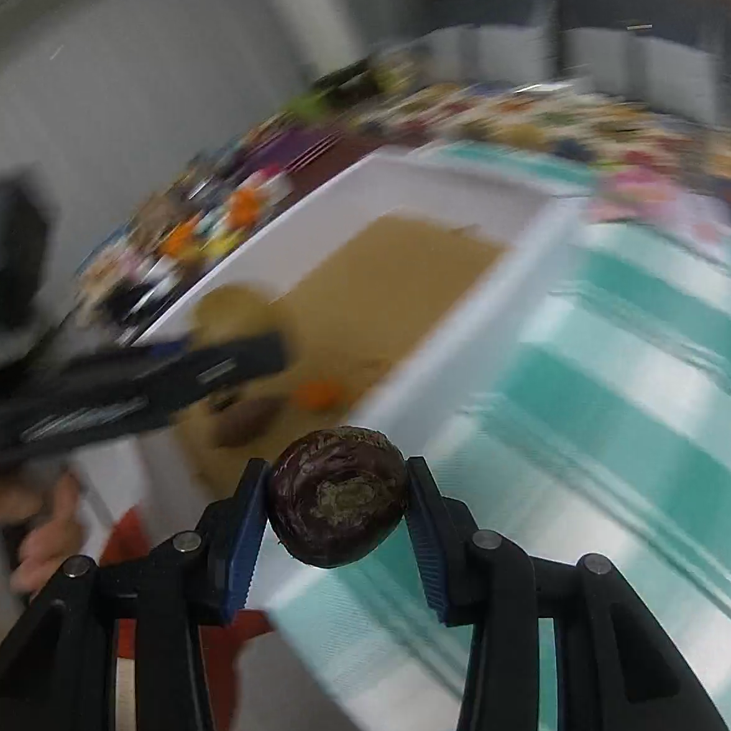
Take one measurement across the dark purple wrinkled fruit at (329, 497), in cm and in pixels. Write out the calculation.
Actual size ≈ 4.2 cm
Opposite edges: (267, 509), (407, 484)
Size in the image = sqrt((407 - 267)^2 + (509 - 484)^2) = 142 px
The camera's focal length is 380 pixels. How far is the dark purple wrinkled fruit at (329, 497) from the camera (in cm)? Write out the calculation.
Distance = focal length * actual size / size in the image = 380 * 4.2 / 142 = 11.2 cm
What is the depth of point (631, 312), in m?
0.298
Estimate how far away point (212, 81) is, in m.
2.179
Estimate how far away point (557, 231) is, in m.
0.282
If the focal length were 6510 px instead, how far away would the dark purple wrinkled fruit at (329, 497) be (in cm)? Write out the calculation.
Distance = focal length * actual size / size in the image = 6510 * 4.2 / 142 = 192.5 cm
